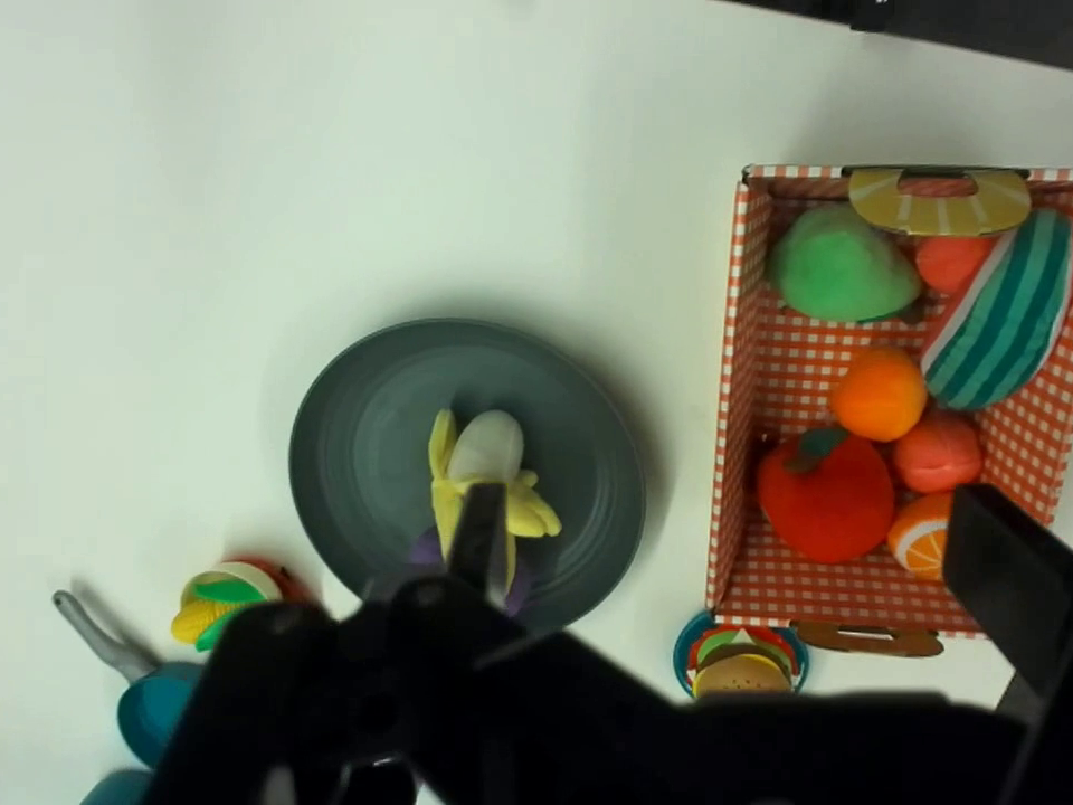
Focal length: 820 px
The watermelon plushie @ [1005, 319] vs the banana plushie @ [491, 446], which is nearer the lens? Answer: That's the watermelon plushie.
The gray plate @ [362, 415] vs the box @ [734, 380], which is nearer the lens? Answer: That's the box.
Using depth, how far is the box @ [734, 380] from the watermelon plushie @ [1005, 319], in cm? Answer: 13.7 cm
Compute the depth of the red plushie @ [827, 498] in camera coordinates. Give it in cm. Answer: It's roughly 48.5 cm from the lens.
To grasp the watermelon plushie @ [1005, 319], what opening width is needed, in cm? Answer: Maybe 4.9 cm.
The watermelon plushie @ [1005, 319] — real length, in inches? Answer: It measures roughly 4.5 in.
